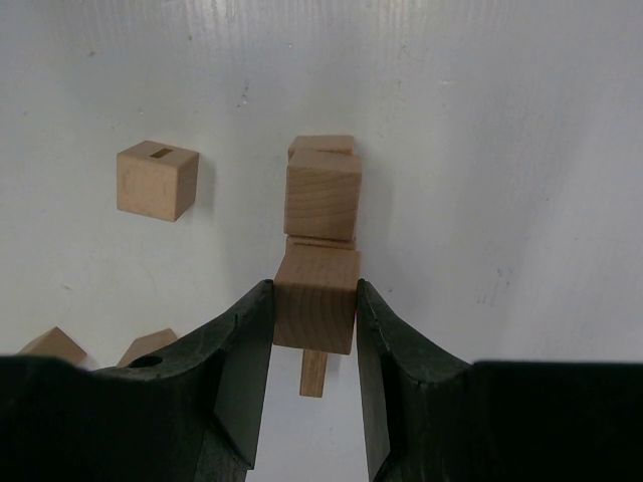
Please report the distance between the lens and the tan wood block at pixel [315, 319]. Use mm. 146 millimetres
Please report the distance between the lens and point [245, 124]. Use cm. 20.4 centimetres
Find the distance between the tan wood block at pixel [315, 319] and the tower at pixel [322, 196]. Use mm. 49 millimetres
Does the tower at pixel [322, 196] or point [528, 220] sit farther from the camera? point [528, 220]
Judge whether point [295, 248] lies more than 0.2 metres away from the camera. no
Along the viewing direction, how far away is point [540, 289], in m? 0.242 metres
